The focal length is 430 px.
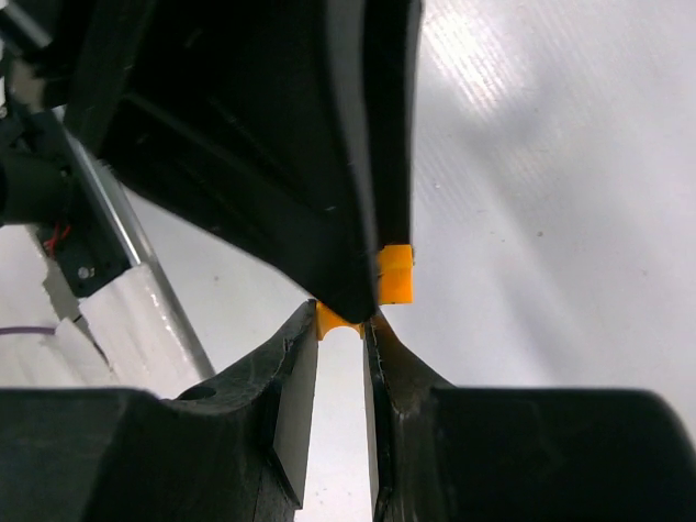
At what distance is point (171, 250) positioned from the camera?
37.5cm

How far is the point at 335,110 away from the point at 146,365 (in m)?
0.38

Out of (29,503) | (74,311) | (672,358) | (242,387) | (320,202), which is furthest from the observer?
(74,311)

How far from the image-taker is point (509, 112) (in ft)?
0.90

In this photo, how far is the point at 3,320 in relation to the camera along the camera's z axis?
0.47m

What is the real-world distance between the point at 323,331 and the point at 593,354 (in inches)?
9.06

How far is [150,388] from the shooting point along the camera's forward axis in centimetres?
39.4

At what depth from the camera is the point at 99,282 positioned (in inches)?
15.53

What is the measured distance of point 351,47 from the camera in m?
0.08

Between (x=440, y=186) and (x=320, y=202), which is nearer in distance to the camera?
(x=320, y=202)

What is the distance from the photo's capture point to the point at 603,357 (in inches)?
10.62

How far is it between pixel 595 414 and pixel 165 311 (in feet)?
1.29

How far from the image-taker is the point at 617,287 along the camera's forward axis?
0.863ft

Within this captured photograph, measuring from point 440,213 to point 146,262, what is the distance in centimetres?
26.1

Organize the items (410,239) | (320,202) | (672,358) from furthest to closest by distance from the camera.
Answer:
(672,358)
(410,239)
(320,202)

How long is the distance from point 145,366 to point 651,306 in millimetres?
400

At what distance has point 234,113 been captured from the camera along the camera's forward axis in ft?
0.31

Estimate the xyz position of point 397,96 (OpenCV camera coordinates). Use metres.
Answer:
(0.013, -0.043, 0.112)

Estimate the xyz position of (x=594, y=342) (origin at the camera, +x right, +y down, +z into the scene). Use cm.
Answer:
(15.7, 5.2, 27.1)

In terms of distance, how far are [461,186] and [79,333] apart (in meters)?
0.38

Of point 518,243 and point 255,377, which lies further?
point 518,243

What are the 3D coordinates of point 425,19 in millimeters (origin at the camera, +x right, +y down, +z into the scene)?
(52, -162, 285)

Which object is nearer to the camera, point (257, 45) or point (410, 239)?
point (257, 45)
